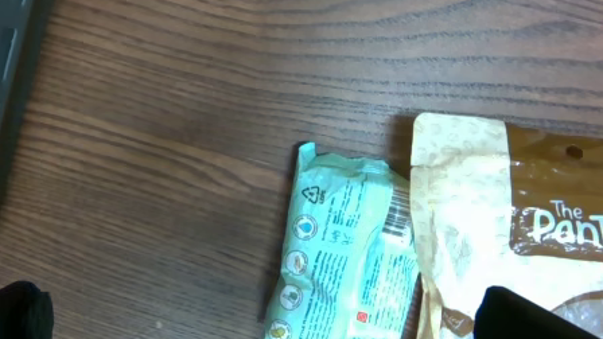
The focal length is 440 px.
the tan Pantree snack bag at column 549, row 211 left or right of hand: Right
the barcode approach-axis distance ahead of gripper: 12 centimetres
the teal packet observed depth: 23 centimetres
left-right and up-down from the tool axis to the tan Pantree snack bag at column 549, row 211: Right: 13 centimetres; down: 4 centimetres
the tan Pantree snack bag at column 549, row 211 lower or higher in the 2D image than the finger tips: Higher
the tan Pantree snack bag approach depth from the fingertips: 9 centimetres
